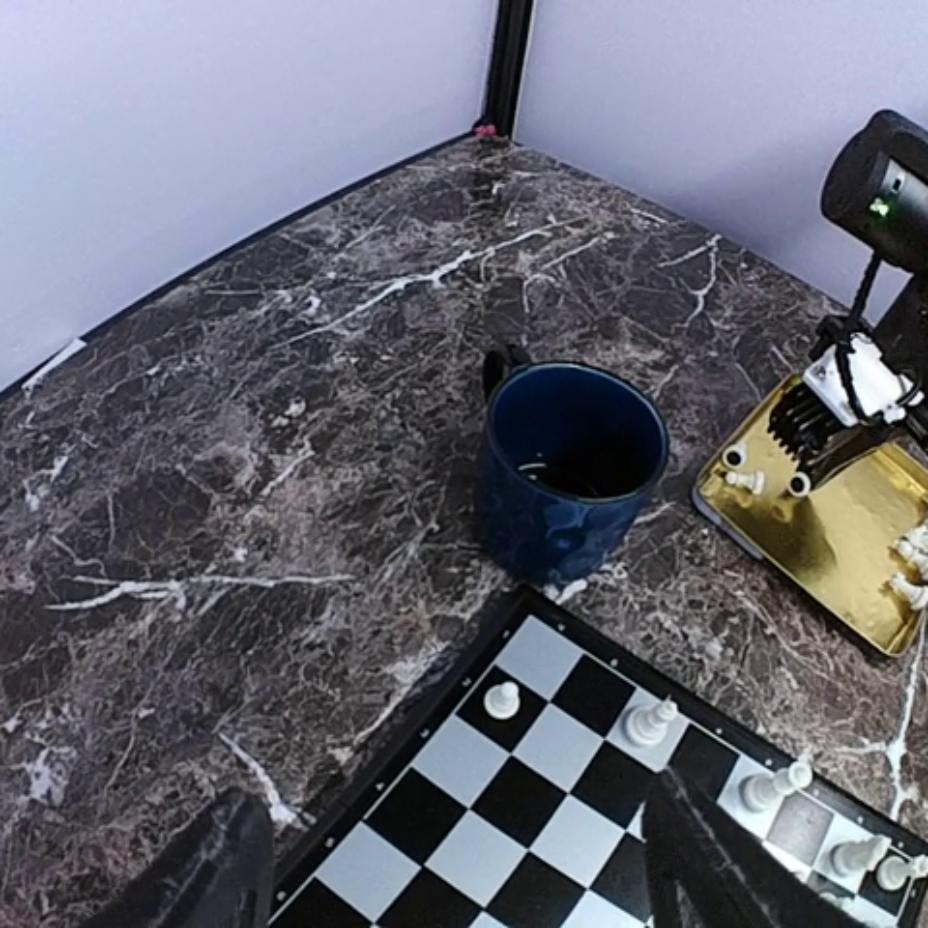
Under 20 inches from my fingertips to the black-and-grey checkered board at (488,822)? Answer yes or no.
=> yes
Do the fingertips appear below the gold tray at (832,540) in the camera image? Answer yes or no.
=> yes
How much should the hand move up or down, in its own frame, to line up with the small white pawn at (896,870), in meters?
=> 0.188 meters down
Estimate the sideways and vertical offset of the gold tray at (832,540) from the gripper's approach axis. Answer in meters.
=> 0.248 meters right, 0.110 meters down
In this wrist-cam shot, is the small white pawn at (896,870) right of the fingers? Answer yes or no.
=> yes
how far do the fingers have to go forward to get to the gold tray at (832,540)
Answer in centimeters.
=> 26.6 centimeters
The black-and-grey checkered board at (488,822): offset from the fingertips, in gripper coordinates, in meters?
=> 0.016 meters right, 0.156 meters down, 0.110 meters forward
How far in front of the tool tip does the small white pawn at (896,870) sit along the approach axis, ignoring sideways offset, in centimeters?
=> 6.9 centimeters
